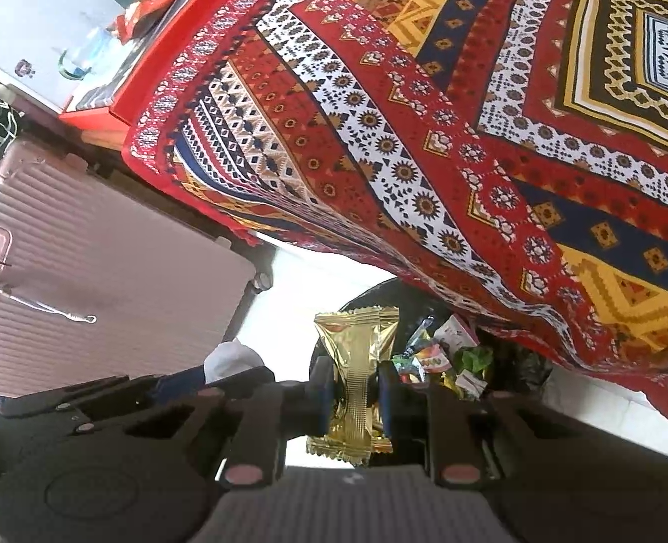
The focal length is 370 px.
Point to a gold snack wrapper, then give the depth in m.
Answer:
[358, 355], 0.135 m

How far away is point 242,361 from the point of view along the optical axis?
204 millimetres

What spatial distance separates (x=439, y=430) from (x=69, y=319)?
748 millimetres

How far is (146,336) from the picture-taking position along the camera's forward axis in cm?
77.1

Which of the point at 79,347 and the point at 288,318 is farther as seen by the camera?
the point at 288,318

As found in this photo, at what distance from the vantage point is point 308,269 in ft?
3.274

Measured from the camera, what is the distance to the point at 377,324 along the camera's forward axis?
5.56 inches

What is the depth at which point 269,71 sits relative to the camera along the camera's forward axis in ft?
0.956

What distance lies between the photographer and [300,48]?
286 millimetres

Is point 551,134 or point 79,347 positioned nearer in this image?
point 551,134

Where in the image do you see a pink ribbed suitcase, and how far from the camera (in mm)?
[83, 280], 597 mm

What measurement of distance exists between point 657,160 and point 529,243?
0.323 ft

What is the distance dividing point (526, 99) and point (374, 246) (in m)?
0.152

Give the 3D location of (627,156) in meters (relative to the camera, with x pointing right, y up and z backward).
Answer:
(0.160, 0.065, -0.150)

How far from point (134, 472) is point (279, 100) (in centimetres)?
27.7

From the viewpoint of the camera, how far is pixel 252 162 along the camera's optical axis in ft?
0.863

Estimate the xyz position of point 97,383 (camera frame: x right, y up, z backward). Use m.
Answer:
(-0.139, -0.064, -0.178)

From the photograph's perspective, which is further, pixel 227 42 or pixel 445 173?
pixel 227 42

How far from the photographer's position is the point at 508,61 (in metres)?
0.196

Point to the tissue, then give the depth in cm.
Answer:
(233,355), 20.3 cm
